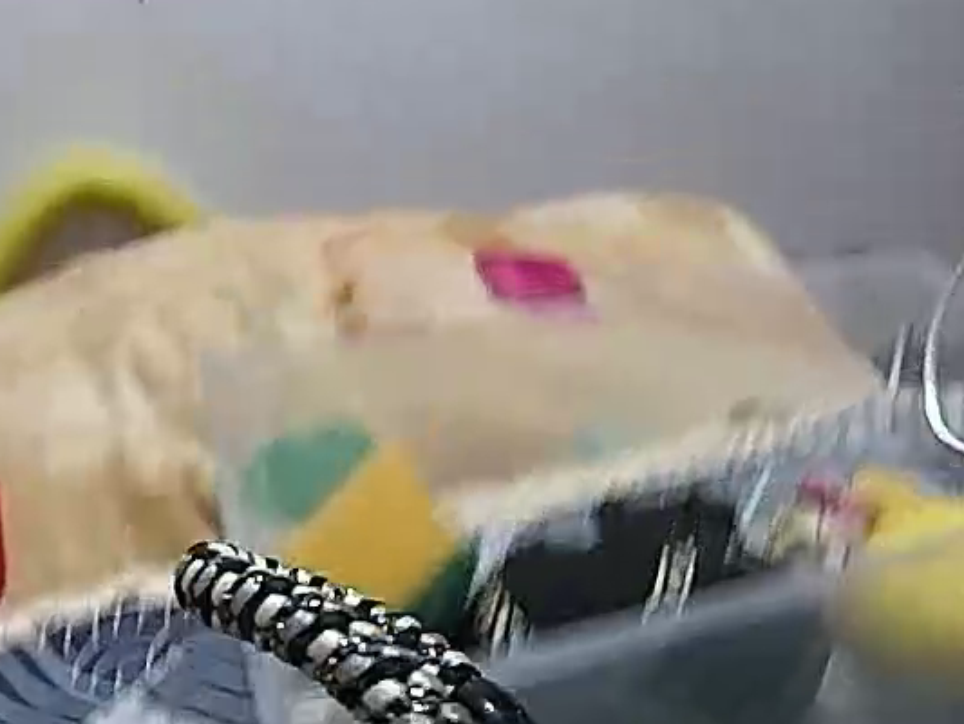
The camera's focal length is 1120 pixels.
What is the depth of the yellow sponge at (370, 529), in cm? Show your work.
True size ≈ 2.8 cm
Edge pixels: (333, 493), (434, 591)
Size in pixels = √((434 − 333)² + (591 − 493)²) = 141 px
Depth = focal length × true size ÷ size in pixels = 1120 × 2.8 ÷ 141 = 22.2 cm
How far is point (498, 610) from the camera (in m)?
0.226
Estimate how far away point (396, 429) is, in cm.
35.1
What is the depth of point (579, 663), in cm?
20.9
